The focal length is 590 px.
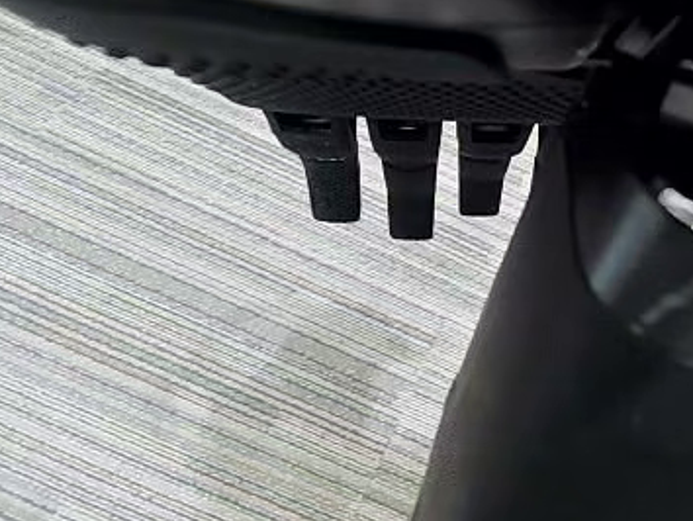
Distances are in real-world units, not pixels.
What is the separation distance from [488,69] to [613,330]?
0.110 ft

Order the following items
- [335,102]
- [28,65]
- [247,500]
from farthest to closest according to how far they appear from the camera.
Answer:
[28,65] → [247,500] → [335,102]

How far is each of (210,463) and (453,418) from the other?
53.7 centimetres

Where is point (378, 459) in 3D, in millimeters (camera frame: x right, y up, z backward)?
(34, -191, -593)

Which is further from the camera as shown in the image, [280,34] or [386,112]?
[386,112]

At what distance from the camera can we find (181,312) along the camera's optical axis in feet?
2.091

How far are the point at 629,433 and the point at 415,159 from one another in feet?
0.294

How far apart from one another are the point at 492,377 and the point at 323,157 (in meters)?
0.069

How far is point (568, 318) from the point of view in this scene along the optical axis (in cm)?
7.0

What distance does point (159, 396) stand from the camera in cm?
61.4

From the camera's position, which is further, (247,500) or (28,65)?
(28,65)

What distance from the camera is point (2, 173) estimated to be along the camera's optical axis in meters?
0.682

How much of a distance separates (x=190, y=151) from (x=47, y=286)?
185 millimetres

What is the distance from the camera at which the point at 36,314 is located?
2.099 ft

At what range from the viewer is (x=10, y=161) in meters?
0.686

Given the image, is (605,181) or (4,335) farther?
(4,335)

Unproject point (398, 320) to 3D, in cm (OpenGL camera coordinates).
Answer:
(5.5, -6.3, -63.3)

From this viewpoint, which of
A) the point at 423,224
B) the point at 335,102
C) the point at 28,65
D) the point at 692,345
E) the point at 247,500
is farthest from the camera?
the point at 28,65

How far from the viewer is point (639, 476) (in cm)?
7.2

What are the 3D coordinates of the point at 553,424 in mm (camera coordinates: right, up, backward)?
(27, -22, -76)

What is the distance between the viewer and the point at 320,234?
662 millimetres

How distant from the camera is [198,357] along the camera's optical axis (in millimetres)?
624

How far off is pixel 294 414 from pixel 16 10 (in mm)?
565
